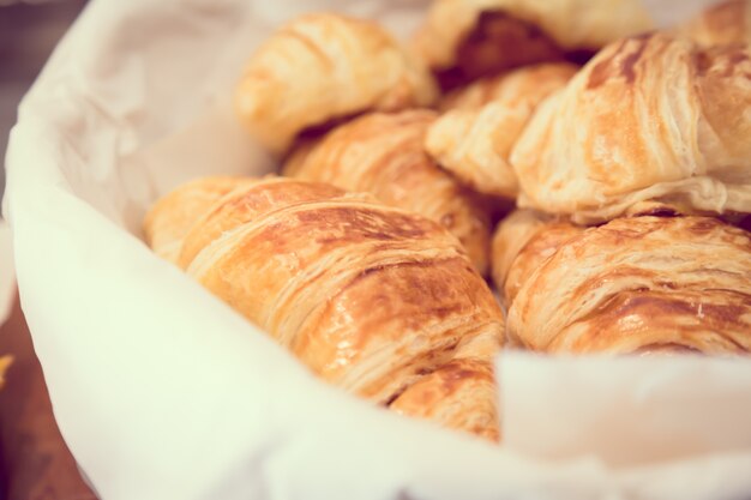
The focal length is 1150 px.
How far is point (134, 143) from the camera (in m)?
0.449
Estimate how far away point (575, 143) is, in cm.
38.6
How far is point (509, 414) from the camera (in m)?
0.284
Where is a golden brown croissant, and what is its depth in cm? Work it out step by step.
Position in the image: (352, 293)
Opposite edges: (176, 192), (491, 374)
Size in the image = √((491 − 176)² + (374 − 192)²) = 364 px
True size ≈ 11.0 cm
Depth = focal length × true size ÷ size in the image = 1150 × 11.0 ÷ 364 = 34.8 cm
